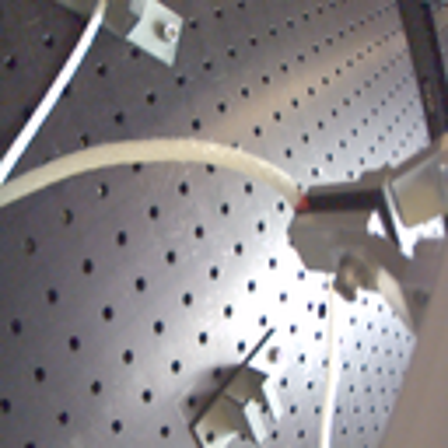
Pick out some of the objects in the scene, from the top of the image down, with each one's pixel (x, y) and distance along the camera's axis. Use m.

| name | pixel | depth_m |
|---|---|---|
| white cable | [96, 19] | 0.189 |
| metal bracket | [148, 26] | 0.221 |
| metal bracket | [236, 411] | 0.246 |

